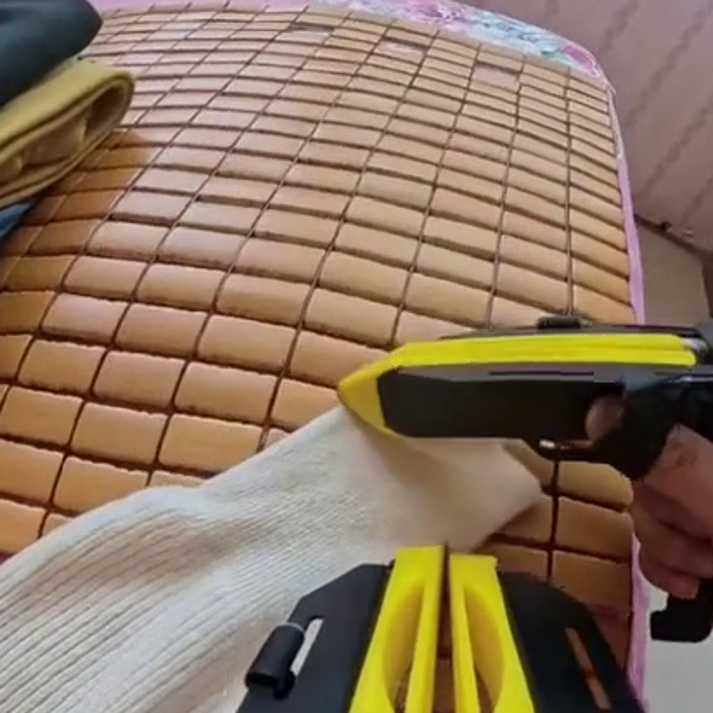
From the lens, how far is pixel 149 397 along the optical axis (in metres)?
0.207

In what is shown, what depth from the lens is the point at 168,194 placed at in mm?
282

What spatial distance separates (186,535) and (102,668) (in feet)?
0.185

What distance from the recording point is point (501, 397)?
0.137 meters

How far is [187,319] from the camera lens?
9.08 inches

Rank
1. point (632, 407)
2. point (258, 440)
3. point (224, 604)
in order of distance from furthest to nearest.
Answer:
point (258, 440), point (224, 604), point (632, 407)

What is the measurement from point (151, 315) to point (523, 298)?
0.182 metres

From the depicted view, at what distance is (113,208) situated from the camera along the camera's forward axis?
277 mm

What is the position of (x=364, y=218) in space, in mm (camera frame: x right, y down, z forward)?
(2, -76, 275)

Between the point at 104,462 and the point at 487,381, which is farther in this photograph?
the point at 104,462

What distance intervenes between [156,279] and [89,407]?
0.236 feet

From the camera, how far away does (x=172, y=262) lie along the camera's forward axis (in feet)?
0.826

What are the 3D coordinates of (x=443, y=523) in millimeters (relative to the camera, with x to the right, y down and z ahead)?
(33, 63, 177)

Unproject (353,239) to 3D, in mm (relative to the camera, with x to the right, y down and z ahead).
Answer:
(-3, -61, 265)

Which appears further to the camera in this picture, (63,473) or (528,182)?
(528,182)

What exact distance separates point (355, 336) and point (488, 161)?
176 mm

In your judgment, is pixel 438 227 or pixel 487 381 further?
pixel 438 227

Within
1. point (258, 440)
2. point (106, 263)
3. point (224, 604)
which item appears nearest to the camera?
point (224, 604)

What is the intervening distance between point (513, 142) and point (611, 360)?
267 mm

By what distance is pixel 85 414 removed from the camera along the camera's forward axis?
20.2 cm

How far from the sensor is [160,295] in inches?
9.41

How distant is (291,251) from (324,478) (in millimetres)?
126

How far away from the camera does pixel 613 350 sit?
0.137 meters
